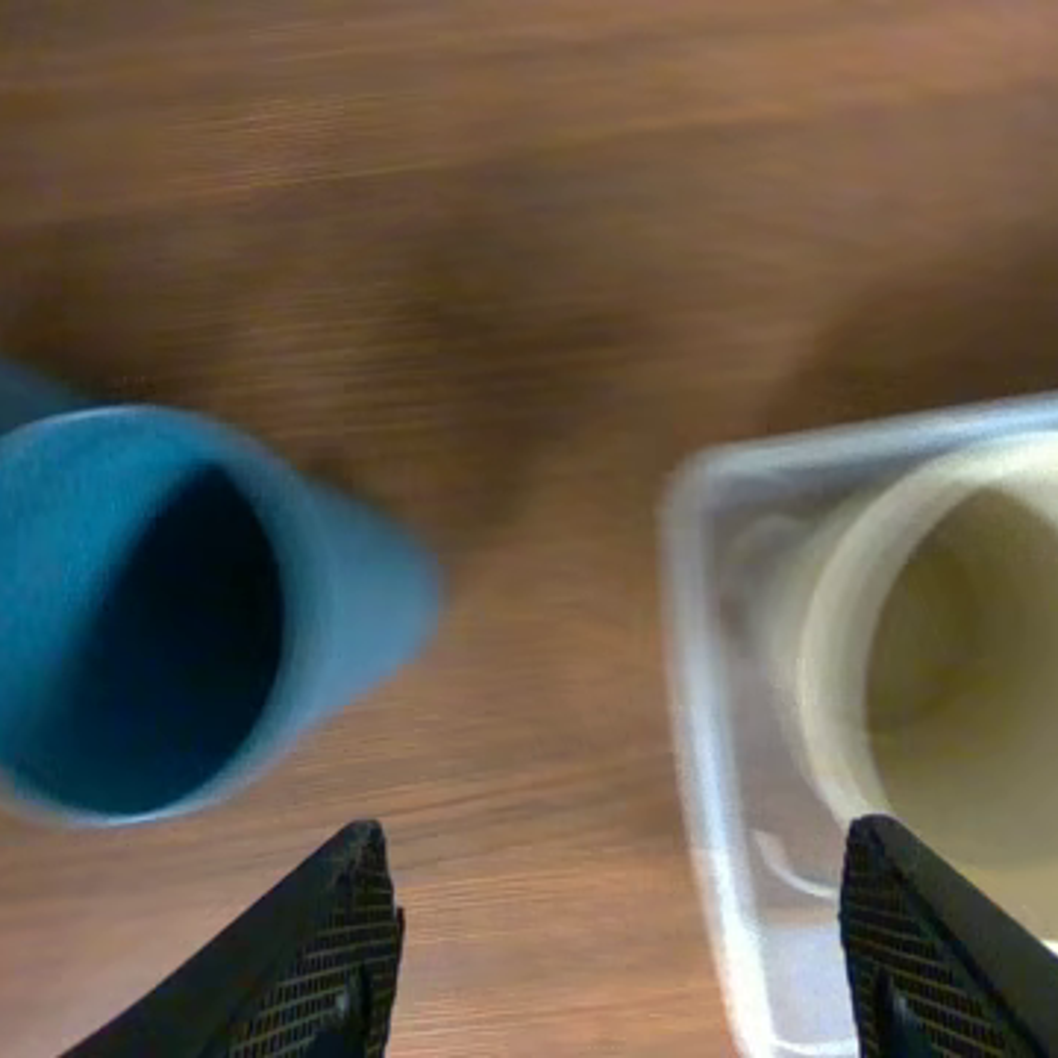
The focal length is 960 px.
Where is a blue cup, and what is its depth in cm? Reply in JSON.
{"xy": [171, 598], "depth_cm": 31.4}
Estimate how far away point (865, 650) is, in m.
0.36
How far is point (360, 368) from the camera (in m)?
0.38
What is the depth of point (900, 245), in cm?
37.4
